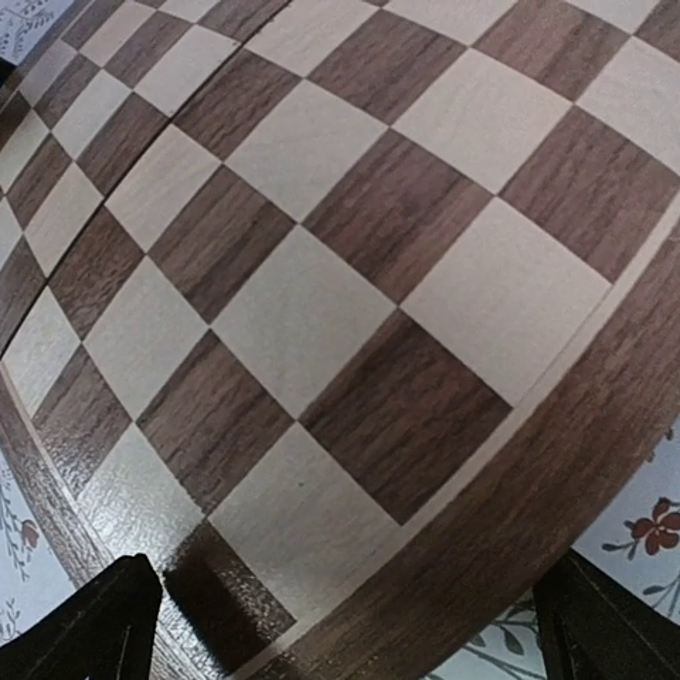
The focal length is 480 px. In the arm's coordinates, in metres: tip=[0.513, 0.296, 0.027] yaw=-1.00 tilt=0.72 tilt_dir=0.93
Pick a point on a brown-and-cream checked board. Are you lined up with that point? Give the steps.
Brown-and-cream checked board: pixel (286, 247)
Where the gripper would land if lowered vertically: (344, 583)
Gap right in the picture ≈ -0.009 m
Gap up in the picture ≈ 0.073 m
Picture right, in the arm's axes = (cos(yaw), sin(yaw)) = (cos(-1.00), sin(-1.00)) = (0.540, -0.841)
Picture up, in the arm's axes = (-sin(yaw), cos(yaw)) = (0.841, 0.540)
Move = gap right · picture right + gap up · picture up = -0.009 · (0.540, -0.841) + 0.073 · (0.841, 0.540) = (0.057, 0.047) m
Target = tip + move = (0.513, 0.296) + (0.057, 0.047) = (0.570, 0.343) m
Distance to move = √(0.057² + 0.047²) = 0.074 m
Lined up (within 0.02 m)? 0.074 ≥ 0.02, so no
